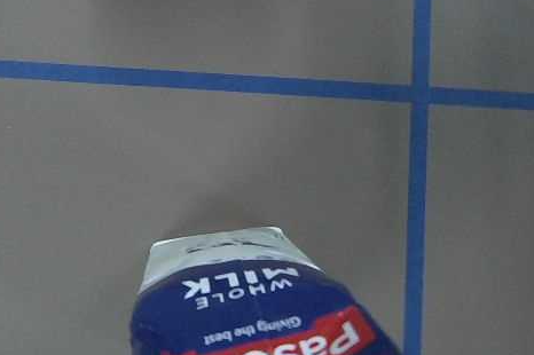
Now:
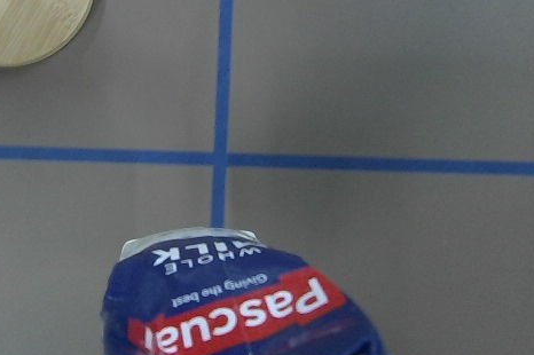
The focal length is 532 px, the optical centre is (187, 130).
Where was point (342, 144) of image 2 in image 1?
out of view
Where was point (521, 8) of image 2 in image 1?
out of view
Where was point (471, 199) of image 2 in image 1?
out of view
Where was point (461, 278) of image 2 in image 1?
out of view
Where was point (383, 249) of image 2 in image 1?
out of view
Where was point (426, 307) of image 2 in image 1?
out of view
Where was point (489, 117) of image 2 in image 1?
out of view
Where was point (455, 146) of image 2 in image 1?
out of view
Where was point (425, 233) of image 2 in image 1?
out of view
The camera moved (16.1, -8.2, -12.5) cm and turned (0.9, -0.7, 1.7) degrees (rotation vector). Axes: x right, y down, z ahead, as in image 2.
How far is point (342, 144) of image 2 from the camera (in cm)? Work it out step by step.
Match in image 1: out of view, so can't triangulate
Depth by eye ≈ 42.0 cm
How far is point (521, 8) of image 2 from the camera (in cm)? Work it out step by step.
Match in image 1: out of view, so can't triangulate
Depth by eye ≈ 43.2 cm
